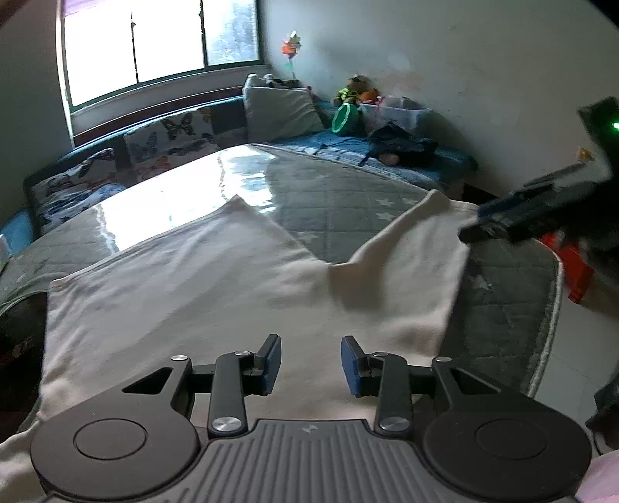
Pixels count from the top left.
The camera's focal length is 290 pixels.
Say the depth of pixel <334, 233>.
30.5 cm
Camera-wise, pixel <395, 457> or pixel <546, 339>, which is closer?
Pixel <395, 457>
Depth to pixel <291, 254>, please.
26.5 cm
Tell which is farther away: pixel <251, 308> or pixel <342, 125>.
Pixel <342, 125>
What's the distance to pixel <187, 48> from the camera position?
193.2 cm
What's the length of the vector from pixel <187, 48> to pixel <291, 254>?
293.7 cm
